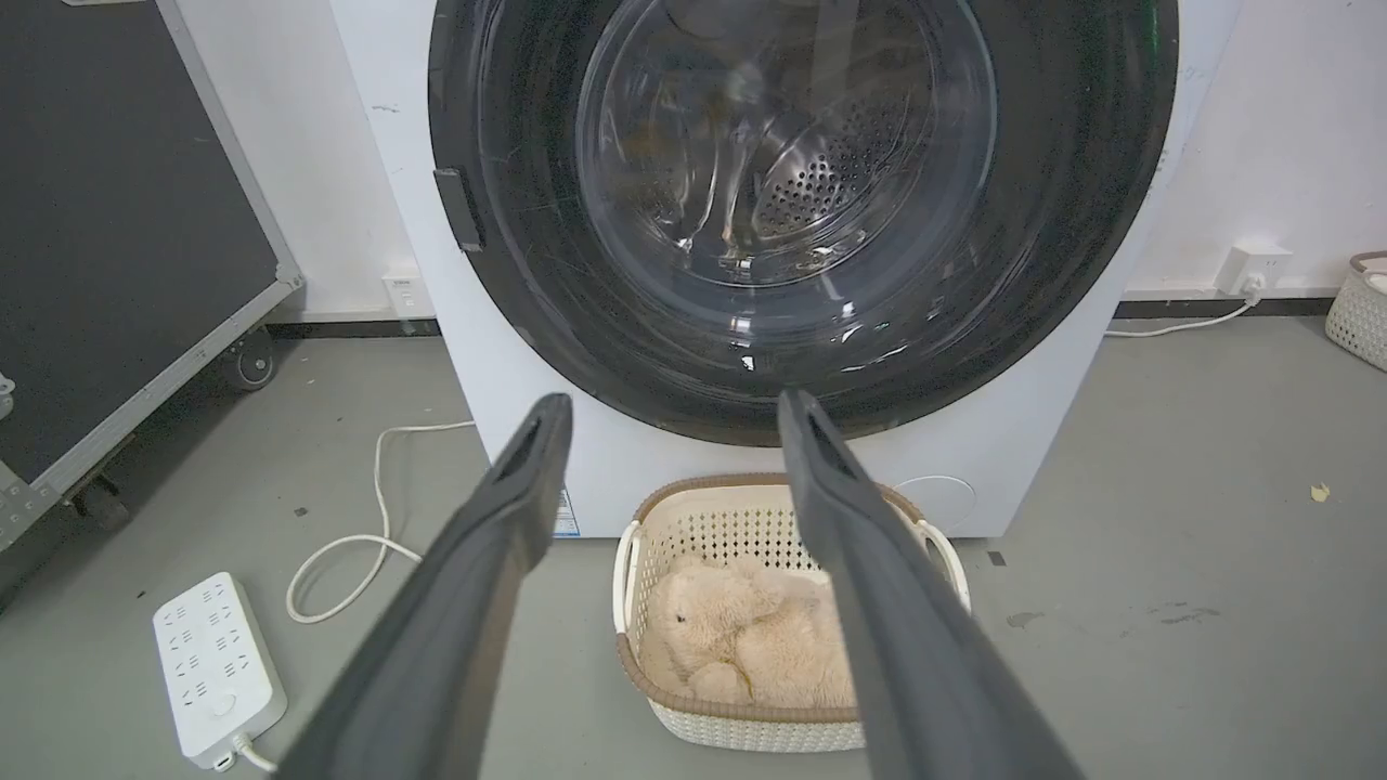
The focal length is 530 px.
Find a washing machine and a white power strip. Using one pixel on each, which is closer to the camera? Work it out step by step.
Washing machine: at (509, 367), depth ≈ 51.3 cm
White power strip: at (212, 667), depth ≈ 57.1 cm
Depths: 51.3 < 57.1
Answer: washing machine
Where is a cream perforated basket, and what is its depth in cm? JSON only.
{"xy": [759, 732], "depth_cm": 43.0}
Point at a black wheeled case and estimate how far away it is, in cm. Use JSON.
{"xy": [119, 217], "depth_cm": 73.4}
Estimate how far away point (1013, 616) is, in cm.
59.7
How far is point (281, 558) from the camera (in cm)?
72.1
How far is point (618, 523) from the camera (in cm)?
65.4
